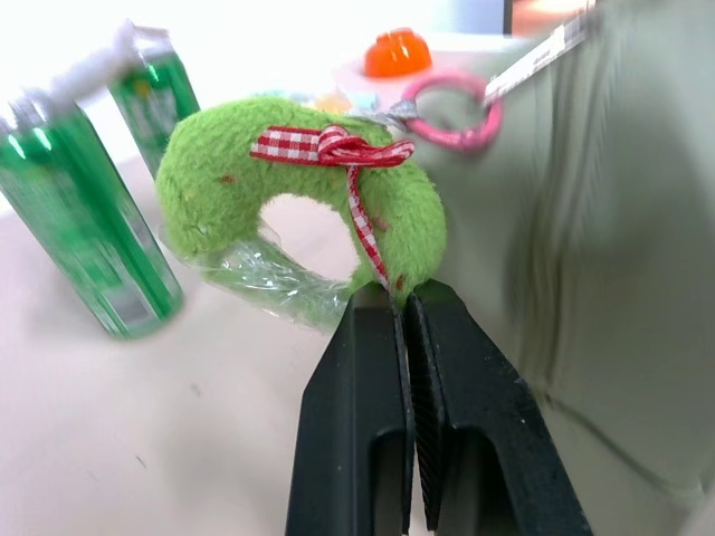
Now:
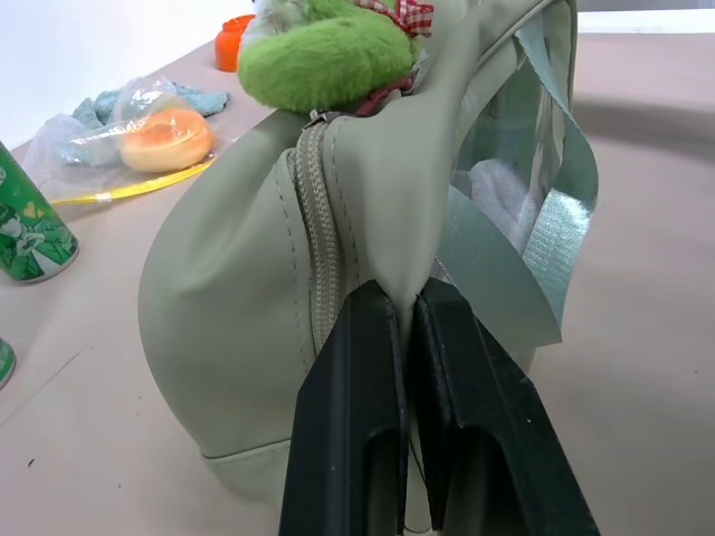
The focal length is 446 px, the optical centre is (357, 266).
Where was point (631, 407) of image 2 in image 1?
out of view
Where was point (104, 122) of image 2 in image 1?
hidden
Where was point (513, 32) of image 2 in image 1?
out of view
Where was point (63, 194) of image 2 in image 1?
hidden
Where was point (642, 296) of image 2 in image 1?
out of view
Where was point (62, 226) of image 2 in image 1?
hidden
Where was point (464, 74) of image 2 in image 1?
out of view
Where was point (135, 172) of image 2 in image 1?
hidden
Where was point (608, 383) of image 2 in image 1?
out of view
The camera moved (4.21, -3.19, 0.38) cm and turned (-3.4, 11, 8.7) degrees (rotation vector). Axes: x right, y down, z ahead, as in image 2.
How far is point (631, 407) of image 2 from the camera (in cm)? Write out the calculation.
In image 1: out of view, so can't triangulate
Estimated depth ≈ 19.9 cm
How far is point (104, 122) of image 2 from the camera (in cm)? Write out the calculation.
In image 1: hidden, so can't triangulate
Estimated depth ≈ 44.5 cm
